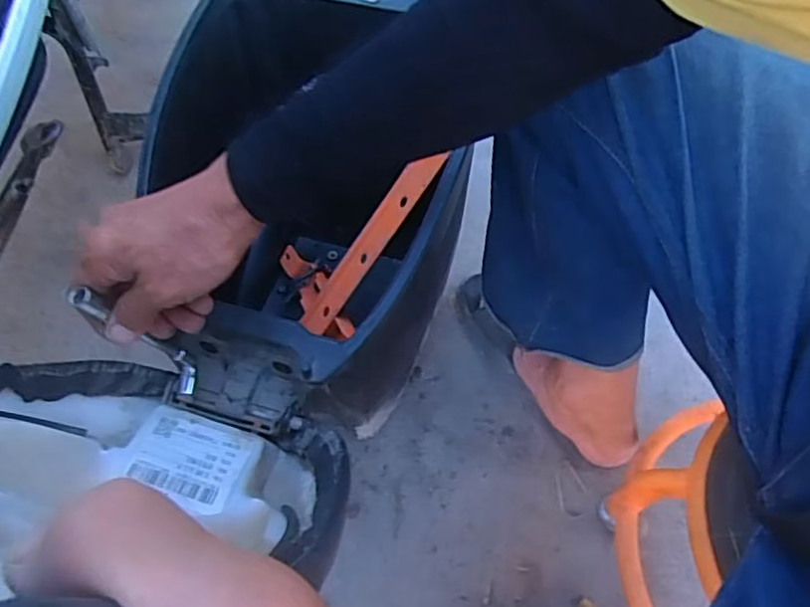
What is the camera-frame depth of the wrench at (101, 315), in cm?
43.7
